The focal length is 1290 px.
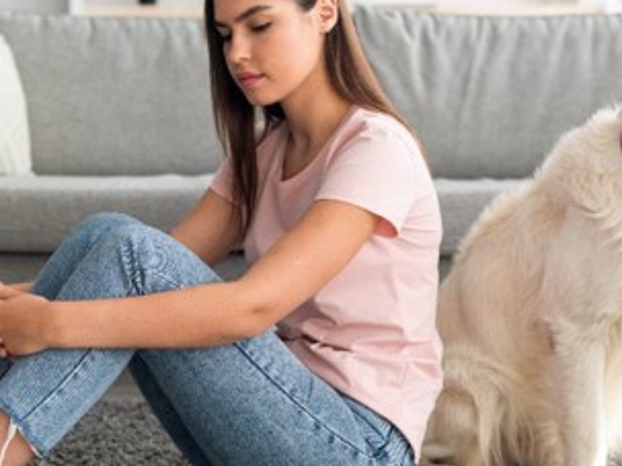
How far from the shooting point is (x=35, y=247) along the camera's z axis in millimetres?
2851

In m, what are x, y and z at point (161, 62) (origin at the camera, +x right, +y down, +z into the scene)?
(-0.41, -0.47, 3.51)

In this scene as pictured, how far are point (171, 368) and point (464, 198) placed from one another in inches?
54.1

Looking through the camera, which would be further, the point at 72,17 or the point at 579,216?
the point at 72,17

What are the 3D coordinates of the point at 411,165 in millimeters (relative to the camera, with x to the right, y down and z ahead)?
(132, -89, 1710)

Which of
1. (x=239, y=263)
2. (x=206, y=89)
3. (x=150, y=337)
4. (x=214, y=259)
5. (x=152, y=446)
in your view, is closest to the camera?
(x=150, y=337)

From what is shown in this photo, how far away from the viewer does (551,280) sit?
6.61 ft

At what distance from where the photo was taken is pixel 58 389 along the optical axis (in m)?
1.55

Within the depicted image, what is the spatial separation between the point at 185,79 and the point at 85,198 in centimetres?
77

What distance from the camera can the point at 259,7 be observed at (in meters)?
1.66

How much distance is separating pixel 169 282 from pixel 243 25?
0.36 meters

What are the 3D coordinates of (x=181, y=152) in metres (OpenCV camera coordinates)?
(-0.35, -0.21, 3.45)

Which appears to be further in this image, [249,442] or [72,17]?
[72,17]

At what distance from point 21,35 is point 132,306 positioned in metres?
2.19

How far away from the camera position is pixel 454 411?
82.2 inches

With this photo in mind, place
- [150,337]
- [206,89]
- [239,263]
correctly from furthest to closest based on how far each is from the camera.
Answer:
[206,89] → [239,263] → [150,337]

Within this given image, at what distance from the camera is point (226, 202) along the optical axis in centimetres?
192

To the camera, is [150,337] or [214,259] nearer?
[150,337]

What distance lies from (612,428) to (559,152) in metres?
0.44

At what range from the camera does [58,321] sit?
4.94 ft

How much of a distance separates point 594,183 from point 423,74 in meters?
1.56

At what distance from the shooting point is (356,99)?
1767 mm

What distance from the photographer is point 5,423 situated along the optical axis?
1549mm
